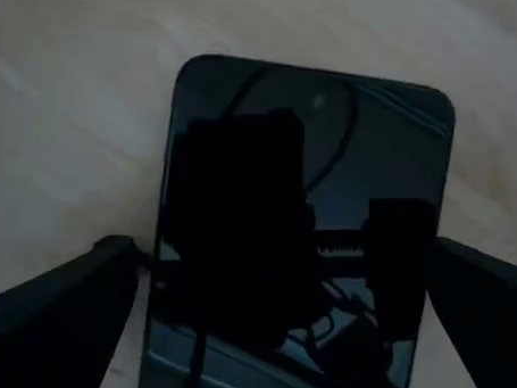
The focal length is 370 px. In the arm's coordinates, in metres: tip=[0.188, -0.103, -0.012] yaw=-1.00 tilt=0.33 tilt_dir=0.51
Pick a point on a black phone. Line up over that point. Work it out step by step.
Black phone: pixel (305, 162)
Spot straight below the gripper: (278, 249)
Offset right in the image ≈ 0.005 m
Offset up in the image ≈ 0.025 m
Image right, in the arm's axes = (cos(yaw), sin(yaw)) = (cos(-1.00), sin(-1.00)) = (0.540, -0.841)
Image up, in the arm's axes = (-sin(yaw), cos(yaw)) = (0.841, 0.540)
Move = offset right * image right + offset up * image up = 0.005 * (0.540, -0.841) + 0.025 * (0.841, 0.540) = (0.024, 0.009) m
Goal = tip + move = (0.188, -0.103) + (0.024, 0.009) = (0.212, -0.094) m
Length of the move = sqrt(0.024^2 + 0.009^2) = 0.026 m
Already lined up (within 0.02 m)? 0.026 >= 0.02, so no
